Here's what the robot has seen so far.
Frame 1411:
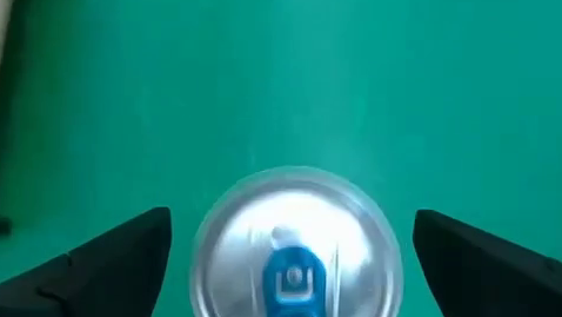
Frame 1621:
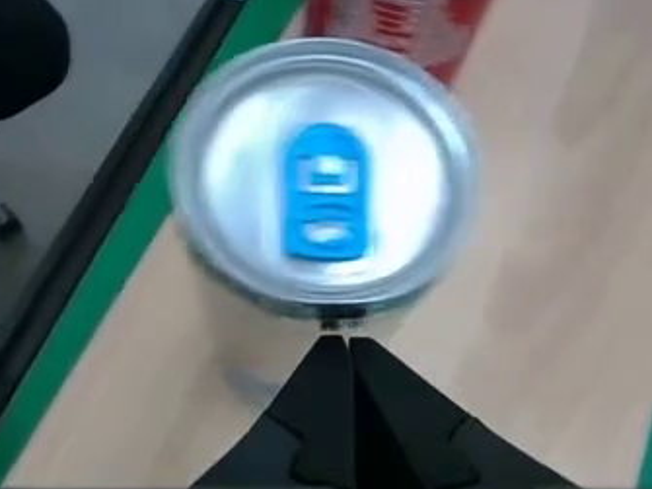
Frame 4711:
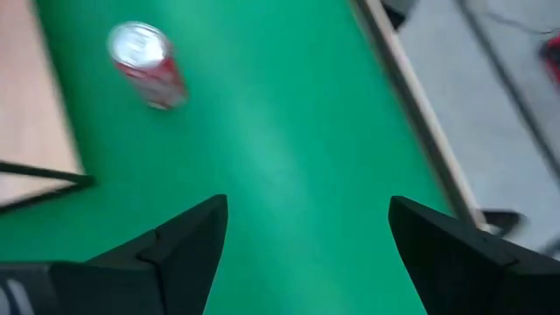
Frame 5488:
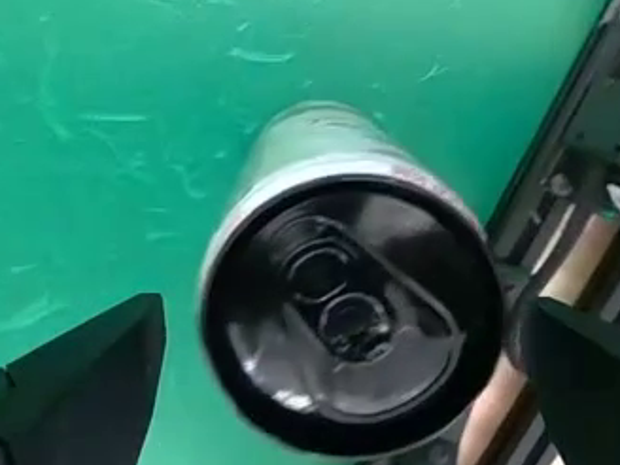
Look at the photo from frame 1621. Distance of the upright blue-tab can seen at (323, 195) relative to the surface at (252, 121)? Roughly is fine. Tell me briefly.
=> I get 2 centimeters.
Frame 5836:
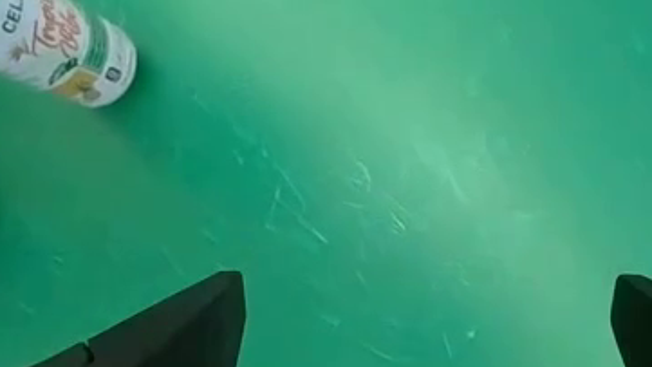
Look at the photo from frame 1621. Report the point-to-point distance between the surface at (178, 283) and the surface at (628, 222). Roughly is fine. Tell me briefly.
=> roughly 18 centimeters
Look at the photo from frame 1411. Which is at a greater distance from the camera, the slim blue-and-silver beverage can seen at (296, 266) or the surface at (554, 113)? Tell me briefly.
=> The surface at (554, 113) lies farther out.
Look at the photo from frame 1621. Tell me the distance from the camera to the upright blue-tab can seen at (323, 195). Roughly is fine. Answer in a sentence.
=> The camera is 13 centimeters from the upright blue-tab can seen at (323, 195).
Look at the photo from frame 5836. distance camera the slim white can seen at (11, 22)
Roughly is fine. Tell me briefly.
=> It's 31 centimeters away.
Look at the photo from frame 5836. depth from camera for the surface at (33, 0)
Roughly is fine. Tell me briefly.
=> Roughly 32 centimeters from the viewpoint.
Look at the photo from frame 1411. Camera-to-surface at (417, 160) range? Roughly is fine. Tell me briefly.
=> Roughly 24 centimeters.
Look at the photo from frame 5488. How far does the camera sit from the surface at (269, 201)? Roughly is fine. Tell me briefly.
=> Looks like 9 centimeters.
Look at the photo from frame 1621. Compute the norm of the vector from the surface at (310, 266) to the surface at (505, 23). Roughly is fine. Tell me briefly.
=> Looks like 22 centimeters.
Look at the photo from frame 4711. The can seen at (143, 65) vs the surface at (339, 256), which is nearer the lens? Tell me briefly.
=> The can seen at (143, 65) is nearer the lens.
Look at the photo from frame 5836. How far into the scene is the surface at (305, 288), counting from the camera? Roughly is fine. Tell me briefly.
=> Roughly 35 centimeters.
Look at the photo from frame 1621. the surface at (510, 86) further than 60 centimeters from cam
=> no
